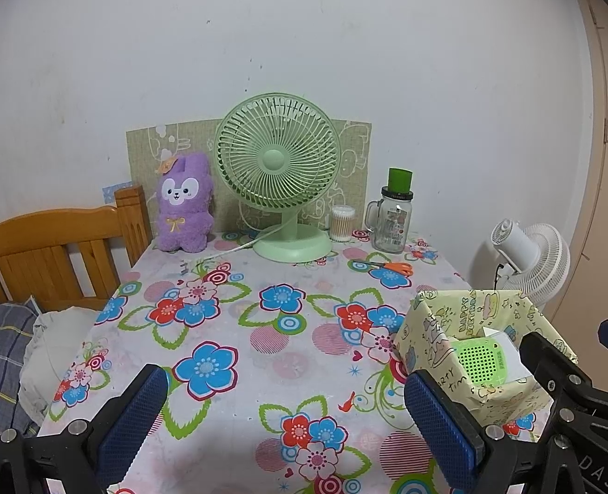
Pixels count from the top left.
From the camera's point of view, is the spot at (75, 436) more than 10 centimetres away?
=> Nope
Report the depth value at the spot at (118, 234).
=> 62.5 centimetres
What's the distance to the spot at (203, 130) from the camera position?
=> 60.2 centimetres
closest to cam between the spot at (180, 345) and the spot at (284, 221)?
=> The spot at (180, 345)
